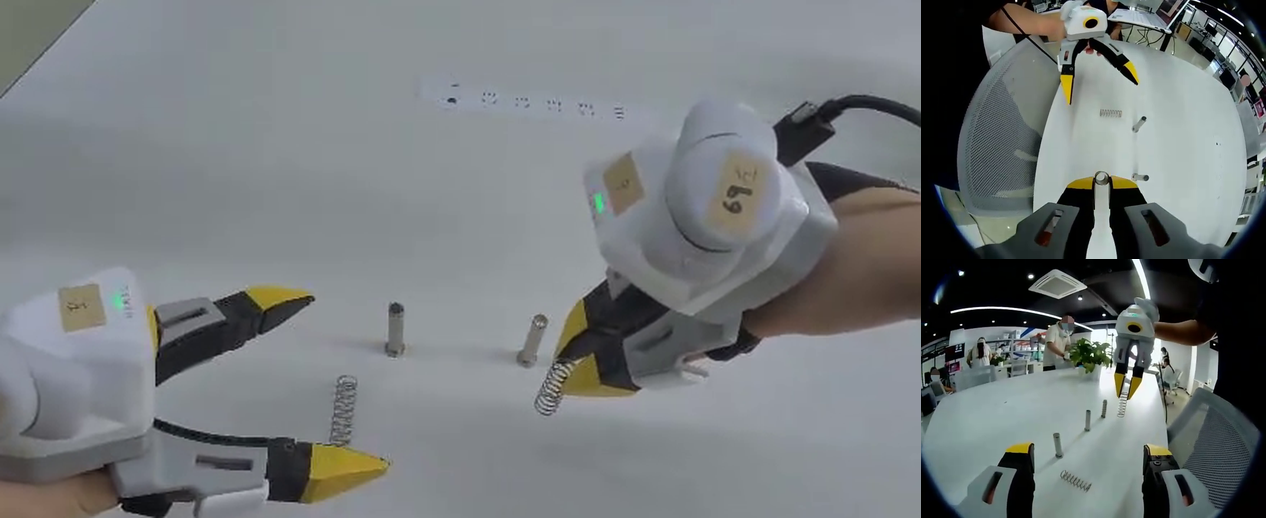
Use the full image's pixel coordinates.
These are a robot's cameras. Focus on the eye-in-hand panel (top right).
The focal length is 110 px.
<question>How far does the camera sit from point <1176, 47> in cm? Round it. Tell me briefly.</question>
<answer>Around 204 cm.</answer>
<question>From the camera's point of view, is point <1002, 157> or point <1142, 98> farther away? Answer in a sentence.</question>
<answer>Point <1142, 98> sits farther back.</answer>
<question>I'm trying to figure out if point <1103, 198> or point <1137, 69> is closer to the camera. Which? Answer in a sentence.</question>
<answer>Point <1103, 198> is the nearer one.</answer>
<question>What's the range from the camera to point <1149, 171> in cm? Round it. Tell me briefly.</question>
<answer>Somewhere near 22 cm.</answer>
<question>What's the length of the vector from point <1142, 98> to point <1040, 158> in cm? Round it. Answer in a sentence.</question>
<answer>I'd say 31 cm.</answer>
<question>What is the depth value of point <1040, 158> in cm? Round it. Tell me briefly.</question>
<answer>23 cm from the camera.</answer>
